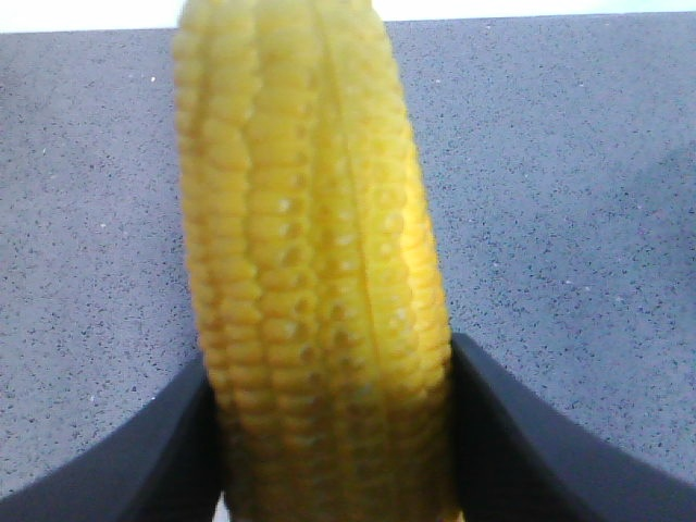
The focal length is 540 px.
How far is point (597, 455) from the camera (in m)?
0.070
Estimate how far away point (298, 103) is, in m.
0.081
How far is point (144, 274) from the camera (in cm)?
38.8
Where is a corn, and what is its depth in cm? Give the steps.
Pixel: (318, 293)
Endpoints: (190, 279), (434, 243)
Apparent size = sqrt((434 - 190)^2 + (279 - 243)^2) = 247 px
Actual size: about 4.2 cm
Depth = focal length * actual size / apparent size = 540 * 4.2 / 247 = 9.2 cm
